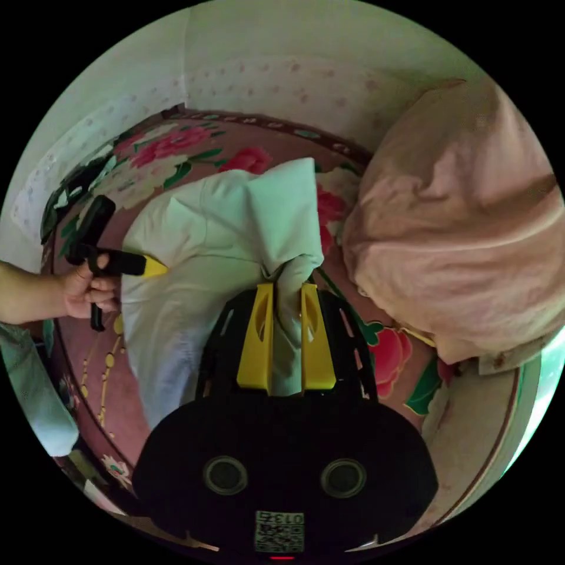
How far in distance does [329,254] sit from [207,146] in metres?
0.738

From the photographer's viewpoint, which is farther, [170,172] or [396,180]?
[170,172]

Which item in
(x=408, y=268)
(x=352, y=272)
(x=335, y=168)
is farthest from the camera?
(x=335, y=168)

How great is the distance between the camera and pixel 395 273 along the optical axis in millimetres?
299

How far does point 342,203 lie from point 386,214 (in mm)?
236

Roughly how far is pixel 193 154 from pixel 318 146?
60.9cm

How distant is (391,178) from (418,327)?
388 mm

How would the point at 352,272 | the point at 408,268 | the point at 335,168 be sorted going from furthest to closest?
the point at 335,168 → the point at 352,272 → the point at 408,268

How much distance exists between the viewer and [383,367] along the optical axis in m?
0.315

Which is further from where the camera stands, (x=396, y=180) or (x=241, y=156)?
(x=241, y=156)

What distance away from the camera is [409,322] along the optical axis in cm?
34.3

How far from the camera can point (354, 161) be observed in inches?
25.85

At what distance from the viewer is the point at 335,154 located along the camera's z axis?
654mm

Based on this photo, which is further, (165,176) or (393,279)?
(165,176)

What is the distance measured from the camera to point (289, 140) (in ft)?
2.076

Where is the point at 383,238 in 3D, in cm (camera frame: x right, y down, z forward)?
(20.7, -10.0, 29.6)

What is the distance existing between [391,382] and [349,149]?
1083 mm

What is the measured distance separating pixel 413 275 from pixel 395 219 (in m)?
0.127

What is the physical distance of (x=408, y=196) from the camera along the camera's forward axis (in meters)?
0.276

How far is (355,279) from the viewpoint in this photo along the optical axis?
36.9cm

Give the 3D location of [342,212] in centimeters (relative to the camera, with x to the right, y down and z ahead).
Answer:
(19.3, -23.9, 48.5)

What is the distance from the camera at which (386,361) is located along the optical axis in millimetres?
322

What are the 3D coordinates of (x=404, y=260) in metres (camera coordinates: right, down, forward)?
(0.242, -0.051, 0.273)
